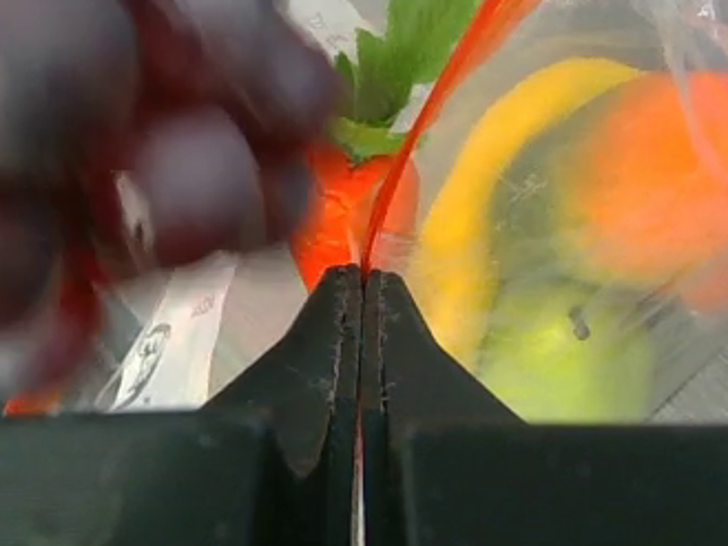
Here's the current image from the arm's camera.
Depth of the point at (695, 407) from the viewer?
34.9 cm
For the point at (375, 303) and the point at (206, 74), how much farther from the camera is the first?
2.8 cm
Are the camera and the point at (589, 429) separated by more than 1.6 cm? Reply YES or NO.
YES
Give me the range from the camera to the point at (47, 169).
8.7 cm
Q: distance between the point at (589, 429) and the point at (695, 407)?
34.0 cm
Let me check the distance from the point at (474, 407) to the point at (47, 169).
4.9 cm
Give me the depth of the point at (226, 85).
9.9 cm
Could you work out the distance between the point at (375, 303) and the point at (226, 85)?
4.0 cm
